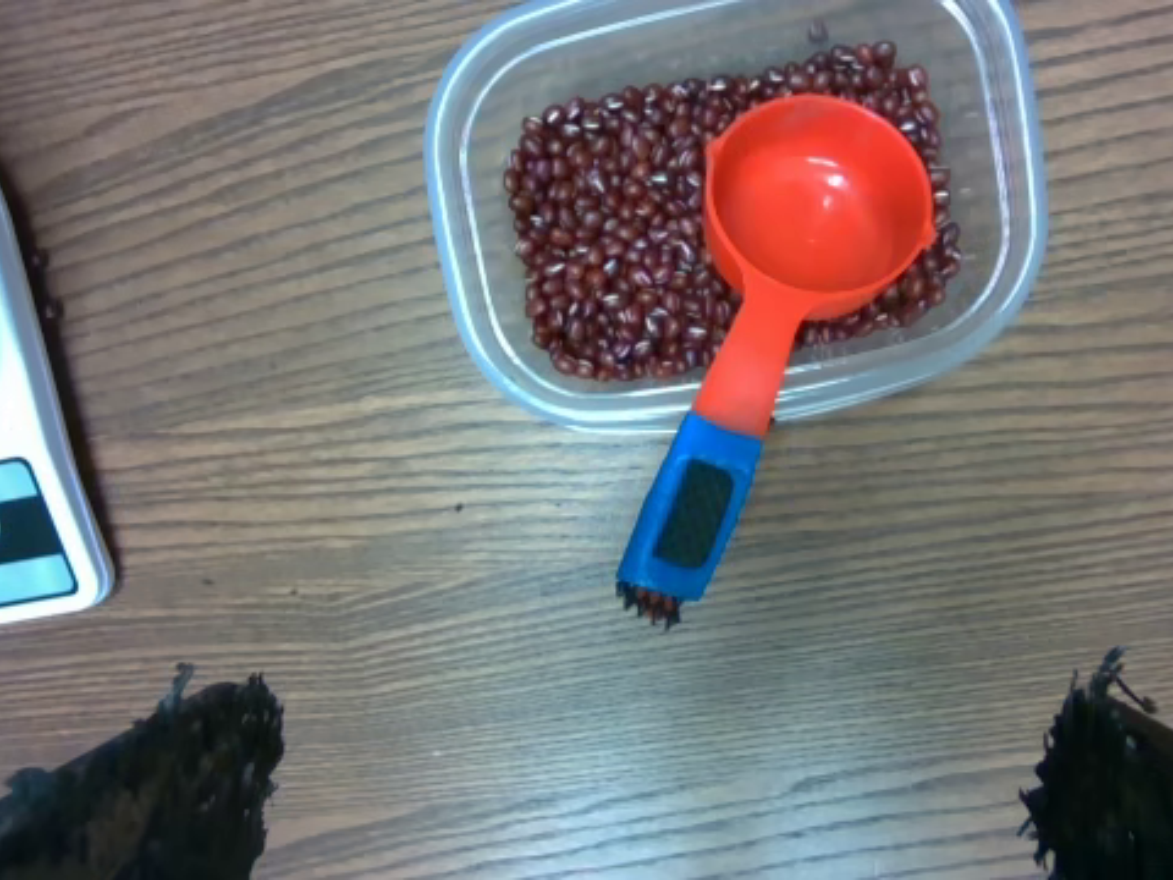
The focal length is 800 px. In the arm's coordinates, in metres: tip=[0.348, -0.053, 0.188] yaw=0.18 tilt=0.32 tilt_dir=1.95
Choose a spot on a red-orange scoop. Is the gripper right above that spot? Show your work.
Red-orange scoop: at (812, 209)
Going straight down, the gripper lands at: (699, 524)
Gap right in the picture ≈ 0.032 m
Gap up in the picture ≈ 0.086 m
Picture right, in the arm's axes = (cos(yaw), sin(yaw)) = (cos(0.18), sin(0.18)) = (0.984, 0.179)
Picture up, in the arm's axes = (-sin(yaw), cos(yaw)) = (-0.179, 0.984)
Move = gap right · picture right + gap up · picture up = 0.032 · (0.984, 0.179) + 0.086 · (-0.179, 0.984) = (0.016, 0.090) m
New position = tip + move = (0.348, -0.053) + (0.016, 0.090) = (0.364, 0.037) m
Length of the move = √(0.016² + 0.090²) = 0.091 m
Lined up (within 0.02 m)? 0.091 ≥ 0.02, so no
